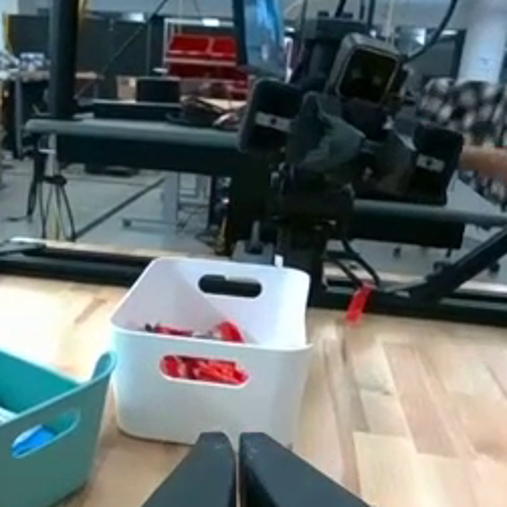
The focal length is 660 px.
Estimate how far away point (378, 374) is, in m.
0.578
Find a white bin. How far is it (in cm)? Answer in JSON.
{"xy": [174, 409], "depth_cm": 43.6}
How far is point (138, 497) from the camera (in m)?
0.392
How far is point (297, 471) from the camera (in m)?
0.088
